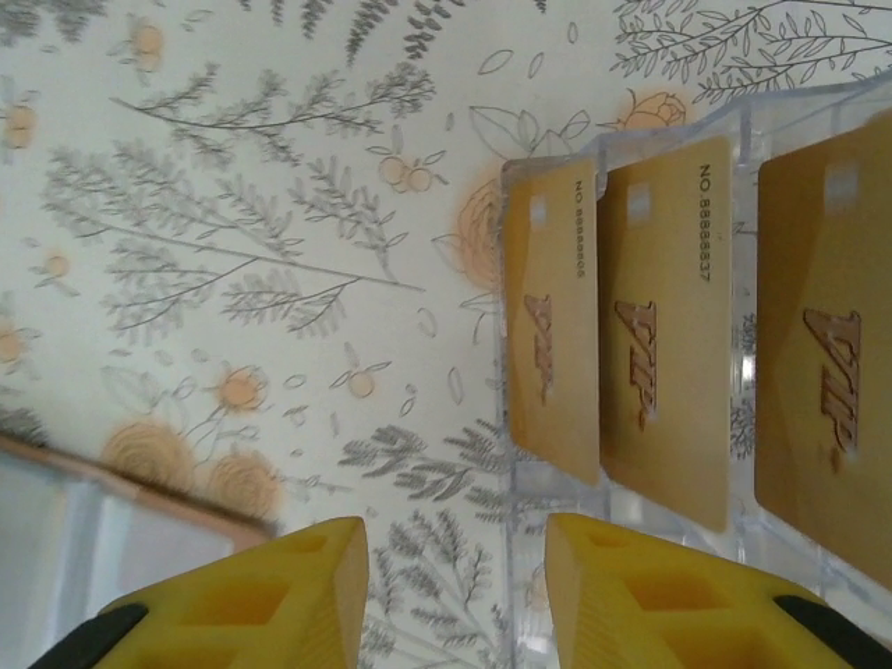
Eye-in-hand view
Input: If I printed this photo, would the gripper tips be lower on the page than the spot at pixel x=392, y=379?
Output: yes
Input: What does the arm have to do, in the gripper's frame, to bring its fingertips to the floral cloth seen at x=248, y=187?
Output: left: 7.4 cm / up: 3.6 cm / forward: 13.4 cm
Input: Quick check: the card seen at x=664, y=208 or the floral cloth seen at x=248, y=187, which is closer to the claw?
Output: the card
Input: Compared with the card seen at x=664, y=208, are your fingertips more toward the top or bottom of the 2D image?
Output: bottom
